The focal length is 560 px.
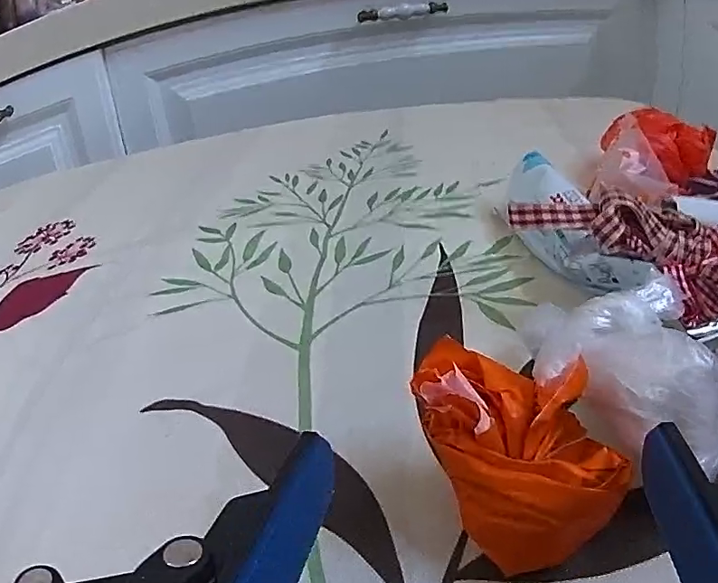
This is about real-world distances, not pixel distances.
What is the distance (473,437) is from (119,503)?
0.121 meters

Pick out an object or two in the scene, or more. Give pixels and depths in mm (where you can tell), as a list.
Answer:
- red bag (659, 139)
- leaf-print cloth (116, 325): 253 mm
- crumpled orange bag (524, 465): 110 mm
- checked ribbon (659, 234): 179 mm
- clear plastic bag (637, 367)

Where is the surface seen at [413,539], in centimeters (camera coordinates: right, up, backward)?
(1.2, -6.6, -13.7)

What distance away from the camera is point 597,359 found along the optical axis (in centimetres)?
12.2

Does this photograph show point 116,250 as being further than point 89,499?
Yes

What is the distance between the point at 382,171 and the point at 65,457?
0.265 m

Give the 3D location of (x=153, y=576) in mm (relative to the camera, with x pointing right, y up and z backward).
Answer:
(-32, -40, -69)

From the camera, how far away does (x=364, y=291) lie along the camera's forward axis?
0.796ft

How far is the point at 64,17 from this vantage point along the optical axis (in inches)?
22.36

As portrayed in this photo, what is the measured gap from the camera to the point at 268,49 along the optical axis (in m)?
0.664

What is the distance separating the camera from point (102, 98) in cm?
63.8

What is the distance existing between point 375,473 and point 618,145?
18.3cm

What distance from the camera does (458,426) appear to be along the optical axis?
0.119 meters

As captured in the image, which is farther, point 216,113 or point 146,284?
point 216,113

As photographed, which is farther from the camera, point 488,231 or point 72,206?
point 72,206

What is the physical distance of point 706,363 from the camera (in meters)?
0.112

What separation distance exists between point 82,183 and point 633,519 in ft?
1.734

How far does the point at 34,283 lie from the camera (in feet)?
1.042
